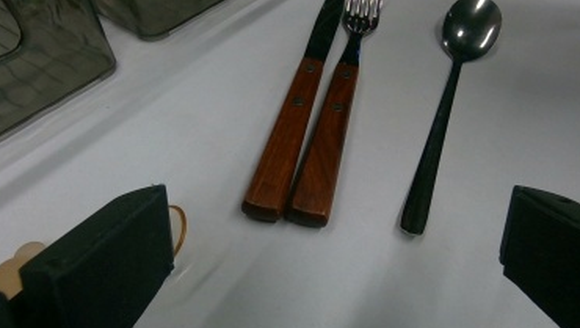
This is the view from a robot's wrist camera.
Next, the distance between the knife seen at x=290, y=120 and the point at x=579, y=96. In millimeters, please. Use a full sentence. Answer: In the real scene, the knife seen at x=290, y=120 and the point at x=579, y=96 are separated by 176 millimeters, point to point.
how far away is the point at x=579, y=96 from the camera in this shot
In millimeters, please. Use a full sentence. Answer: The camera is separated from the point at x=579, y=96 by 193 millimeters.
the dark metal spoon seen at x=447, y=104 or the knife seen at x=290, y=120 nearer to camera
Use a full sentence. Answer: Of the two, the dark metal spoon seen at x=447, y=104 and the knife seen at x=290, y=120, the one nearest the camera is the knife.
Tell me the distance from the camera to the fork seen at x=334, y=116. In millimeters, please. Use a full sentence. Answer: The image puts the fork seen at x=334, y=116 at a depth of 161 millimeters.
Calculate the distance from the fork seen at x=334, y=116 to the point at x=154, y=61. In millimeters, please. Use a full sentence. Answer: Measured in 3D, the distance from the fork seen at x=334, y=116 to the point at x=154, y=61 is 106 millimeters.
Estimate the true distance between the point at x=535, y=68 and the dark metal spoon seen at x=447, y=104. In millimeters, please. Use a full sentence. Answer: Measured point to point, the point at x=535, y=68 and the dark metal spoon seen at x=447, y=104 are 80 millimeters apart.
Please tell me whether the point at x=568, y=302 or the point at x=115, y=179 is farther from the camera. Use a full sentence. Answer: Depth comparison of the point at x=568, y=302 and the point at x=115, y=179: the farther is the point at x=115, y=179.
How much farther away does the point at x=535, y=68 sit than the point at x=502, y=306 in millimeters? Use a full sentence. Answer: Taking the point at x=502, y=306 as the reference, the point at x=535, y=68 is farther away by 91 millimeters.
